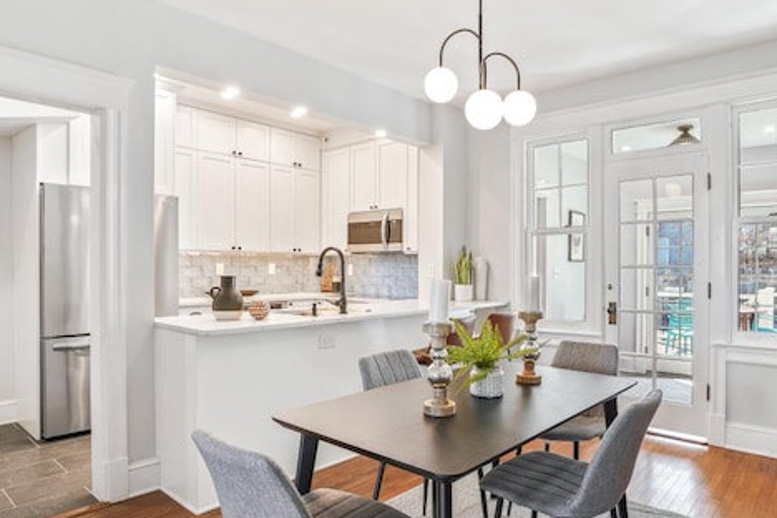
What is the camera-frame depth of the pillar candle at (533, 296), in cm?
253.7
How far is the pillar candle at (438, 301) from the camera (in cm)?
190.2
